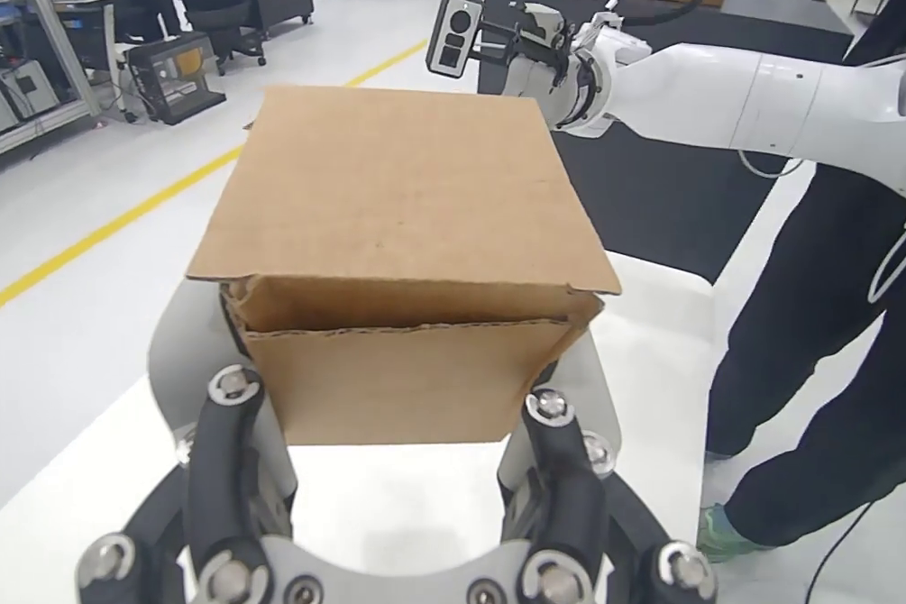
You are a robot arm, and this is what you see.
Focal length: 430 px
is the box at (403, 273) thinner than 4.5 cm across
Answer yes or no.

No

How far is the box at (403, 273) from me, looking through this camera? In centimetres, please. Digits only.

8.3

